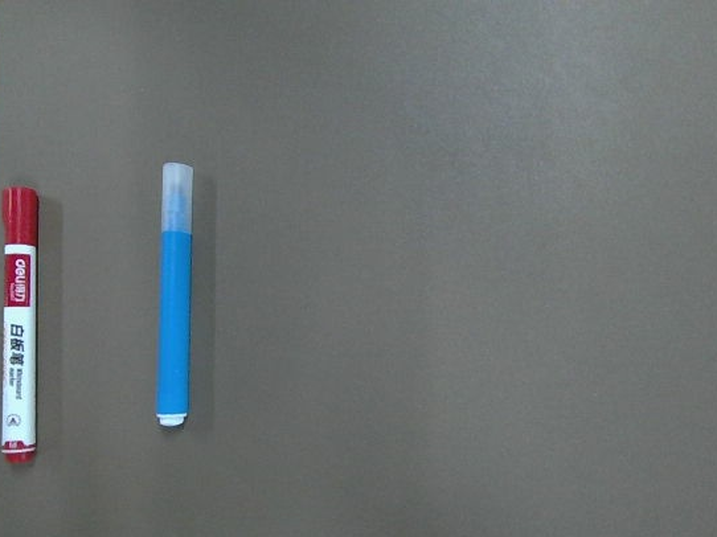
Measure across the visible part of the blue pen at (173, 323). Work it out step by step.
Real size ~ 13.4 cm
Endpoints: (172, 425), (177, 163)
Size in pixels = sqrt((177 - 172)**2 + (425 - 163)**2) = 262 px
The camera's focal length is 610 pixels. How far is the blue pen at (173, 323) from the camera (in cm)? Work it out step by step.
Distance from the camera = focal length * real size / size in pixels = 610 * 13.4 / 262 = 31.2 cm
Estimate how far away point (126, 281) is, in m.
0.325
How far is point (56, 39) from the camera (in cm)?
33.9
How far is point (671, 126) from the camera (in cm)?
29.5
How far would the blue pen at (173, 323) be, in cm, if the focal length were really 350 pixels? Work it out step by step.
Distance from the camera = focal length * real size / size in pixels = 350 * 13.4 / 262 = 17.9 cm
